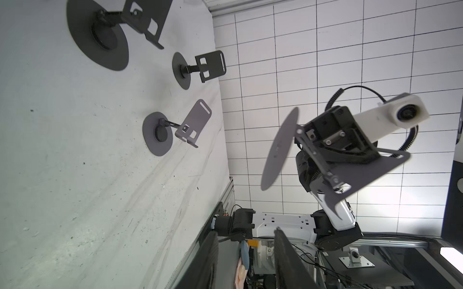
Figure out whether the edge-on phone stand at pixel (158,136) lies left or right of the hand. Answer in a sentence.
To line up with the edge-on phone stand at pixel (158,136), the gripper must shift left.
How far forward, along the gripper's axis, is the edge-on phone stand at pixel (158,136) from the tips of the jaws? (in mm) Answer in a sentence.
The remaining forward travel before the fingers are even with the edge-on phone stand at pixel (158,136) is 239 mm.
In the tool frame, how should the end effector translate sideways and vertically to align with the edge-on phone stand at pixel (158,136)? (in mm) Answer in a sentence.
The sideways and vertical offset from the gripper's axis to the edge-on phone stand at pixel (158,136) is 165 mm left and 46 mm down.
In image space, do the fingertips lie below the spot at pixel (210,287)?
No.
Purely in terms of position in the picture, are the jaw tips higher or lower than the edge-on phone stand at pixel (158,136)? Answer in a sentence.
The jaw tips are lower in the picture.
